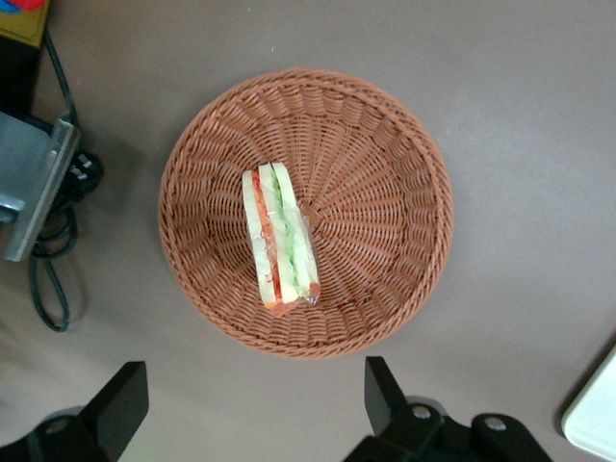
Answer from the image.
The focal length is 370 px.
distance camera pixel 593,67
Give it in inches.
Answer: 14.7 inches
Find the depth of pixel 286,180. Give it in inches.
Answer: 14.9 inches
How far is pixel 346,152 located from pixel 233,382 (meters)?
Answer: 0.323 meters
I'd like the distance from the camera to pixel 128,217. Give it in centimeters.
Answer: 43.7 centimeters
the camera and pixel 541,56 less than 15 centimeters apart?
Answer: no
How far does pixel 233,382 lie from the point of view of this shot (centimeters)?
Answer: 48.3 centimeters
